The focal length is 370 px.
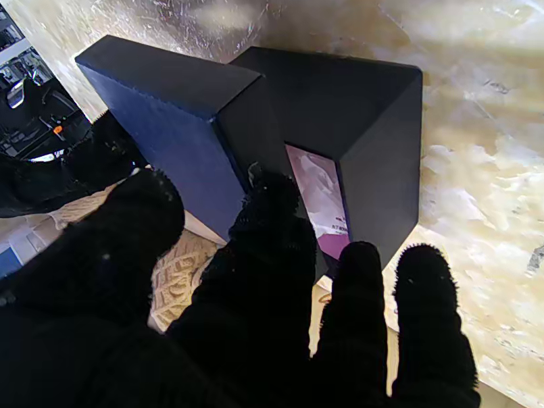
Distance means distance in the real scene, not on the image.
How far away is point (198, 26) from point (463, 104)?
21.1 centimetres

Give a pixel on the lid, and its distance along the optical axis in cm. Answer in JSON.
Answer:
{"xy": [174, 119], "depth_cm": 14.3}

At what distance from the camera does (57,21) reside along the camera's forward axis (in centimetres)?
52.0

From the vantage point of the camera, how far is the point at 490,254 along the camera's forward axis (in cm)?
25.7

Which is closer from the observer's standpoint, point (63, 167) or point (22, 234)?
point (63, 167)

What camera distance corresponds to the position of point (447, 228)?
0.873 feet

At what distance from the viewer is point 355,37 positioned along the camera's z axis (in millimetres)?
206

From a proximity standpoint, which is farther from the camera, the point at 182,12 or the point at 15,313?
the point at 182,12

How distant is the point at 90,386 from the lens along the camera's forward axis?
0.052 m

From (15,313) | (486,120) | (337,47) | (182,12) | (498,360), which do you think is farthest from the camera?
(498,360)

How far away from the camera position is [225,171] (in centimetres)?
14.1

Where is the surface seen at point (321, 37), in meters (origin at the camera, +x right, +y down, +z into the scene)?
(0.029, -0.099, 0.222)

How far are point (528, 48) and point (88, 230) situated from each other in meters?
0.178

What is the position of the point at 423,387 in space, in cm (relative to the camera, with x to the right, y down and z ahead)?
(4.2, 5.1, 10.7)

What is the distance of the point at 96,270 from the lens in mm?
68

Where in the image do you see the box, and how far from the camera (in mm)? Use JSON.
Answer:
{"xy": [362, 133], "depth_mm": 172}

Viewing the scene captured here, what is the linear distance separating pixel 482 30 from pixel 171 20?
250mm

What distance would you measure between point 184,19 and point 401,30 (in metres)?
0.192

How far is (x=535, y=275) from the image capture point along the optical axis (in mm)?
243
